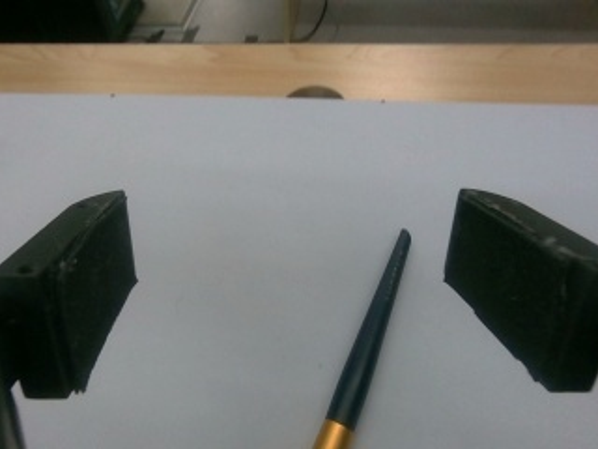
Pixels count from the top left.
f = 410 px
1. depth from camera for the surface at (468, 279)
Roughly 3.8 inches.
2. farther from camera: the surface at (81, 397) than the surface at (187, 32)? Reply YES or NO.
NO.
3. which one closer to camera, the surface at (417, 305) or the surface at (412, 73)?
The surface at (417, 305).
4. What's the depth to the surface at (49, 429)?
Roughly 6.6 inches.
